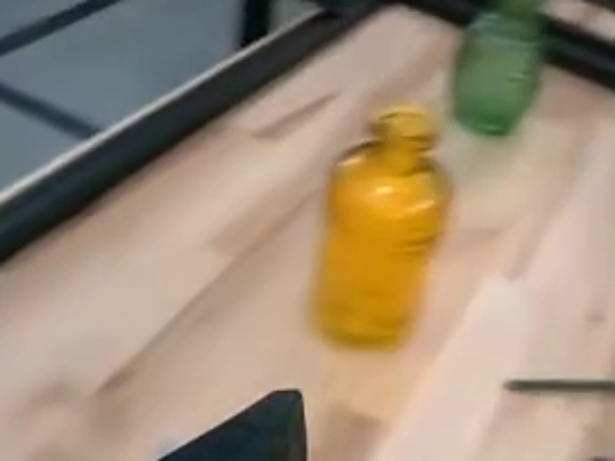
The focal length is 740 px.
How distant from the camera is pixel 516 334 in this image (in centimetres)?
42.5

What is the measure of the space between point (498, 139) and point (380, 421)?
30.7 centimetres

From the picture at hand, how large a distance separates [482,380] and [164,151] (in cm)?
26.5

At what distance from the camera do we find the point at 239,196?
49.7 centimetres

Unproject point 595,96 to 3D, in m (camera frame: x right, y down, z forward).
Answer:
(0.274, -0.128, 0.678)

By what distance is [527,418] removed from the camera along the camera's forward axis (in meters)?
0.377

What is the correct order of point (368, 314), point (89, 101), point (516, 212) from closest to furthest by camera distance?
1. point (368, 314)
2. point (516, 212)
3. point (89, 101)

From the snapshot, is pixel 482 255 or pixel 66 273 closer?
pixel 66 273

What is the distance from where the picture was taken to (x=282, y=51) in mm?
629

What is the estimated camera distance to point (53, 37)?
2.376 m

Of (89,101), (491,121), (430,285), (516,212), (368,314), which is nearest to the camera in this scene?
(368,314)

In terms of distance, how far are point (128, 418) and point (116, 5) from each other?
244.3 centimetres

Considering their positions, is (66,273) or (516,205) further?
(516,205)

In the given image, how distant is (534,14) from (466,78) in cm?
6.9

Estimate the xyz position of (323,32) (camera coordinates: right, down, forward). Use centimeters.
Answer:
(1.7, -17.2, 66.7)

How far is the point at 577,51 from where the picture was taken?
2.330 ft

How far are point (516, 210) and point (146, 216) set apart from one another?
0.830 feet

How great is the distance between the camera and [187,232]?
463 mm

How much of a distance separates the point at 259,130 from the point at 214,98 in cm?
3.9

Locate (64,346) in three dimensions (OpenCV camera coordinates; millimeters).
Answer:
(-120, 59, 386)

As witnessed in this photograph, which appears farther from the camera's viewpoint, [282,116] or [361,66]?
[361,66]

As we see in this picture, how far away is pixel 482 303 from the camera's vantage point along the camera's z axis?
443mm

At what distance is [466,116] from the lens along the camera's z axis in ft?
1.956
